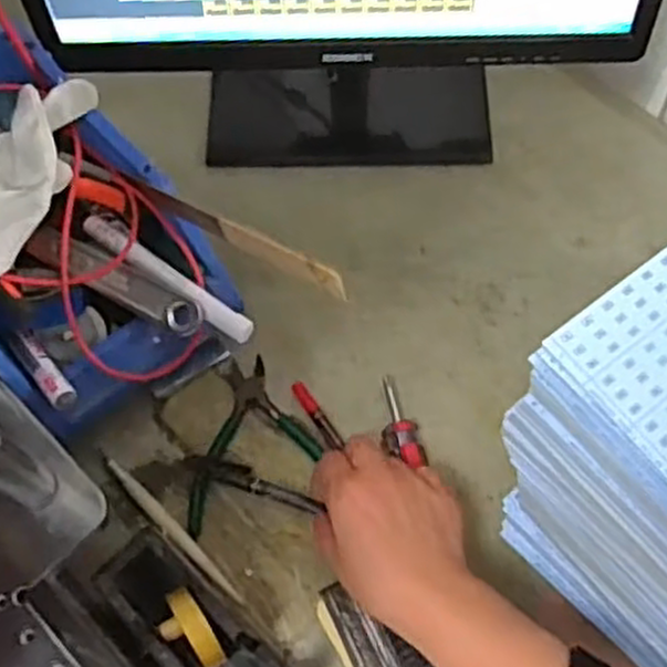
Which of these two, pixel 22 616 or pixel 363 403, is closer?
pixel 22 616

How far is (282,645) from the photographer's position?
54.2 cm

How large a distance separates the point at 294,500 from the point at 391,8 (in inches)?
13.53

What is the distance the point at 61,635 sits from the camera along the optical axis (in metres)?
0.461

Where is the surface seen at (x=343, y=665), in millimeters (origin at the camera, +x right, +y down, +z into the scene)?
(7, 202, 525)

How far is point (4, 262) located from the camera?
0.510 m

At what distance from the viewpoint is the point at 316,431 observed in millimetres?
589

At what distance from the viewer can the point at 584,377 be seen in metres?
0.360

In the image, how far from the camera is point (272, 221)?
650mm

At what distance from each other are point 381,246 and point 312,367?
11.1cm

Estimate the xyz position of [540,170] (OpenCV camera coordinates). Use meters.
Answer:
(0.169, -0.133, 0.676)

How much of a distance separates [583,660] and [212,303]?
30.0cm

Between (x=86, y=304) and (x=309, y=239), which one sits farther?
(x=309, y=239)

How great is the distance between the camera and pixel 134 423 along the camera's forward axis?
1.962ft

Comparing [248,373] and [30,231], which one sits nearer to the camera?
[30,231]

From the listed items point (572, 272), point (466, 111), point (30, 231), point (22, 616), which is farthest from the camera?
point (466, 111)

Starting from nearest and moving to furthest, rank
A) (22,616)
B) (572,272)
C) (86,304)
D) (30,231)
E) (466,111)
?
(22,616) → (30,231) → (86,304) → (572,272) → (466,111)

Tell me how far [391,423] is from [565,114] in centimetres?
31.0

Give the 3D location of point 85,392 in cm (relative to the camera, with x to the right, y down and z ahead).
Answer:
(-15.8, 3.7, 55.0)

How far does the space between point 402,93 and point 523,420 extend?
1.377 ft

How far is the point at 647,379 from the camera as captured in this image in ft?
1.175

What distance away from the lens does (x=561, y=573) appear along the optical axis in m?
0.530

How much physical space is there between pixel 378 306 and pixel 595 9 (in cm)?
26.1
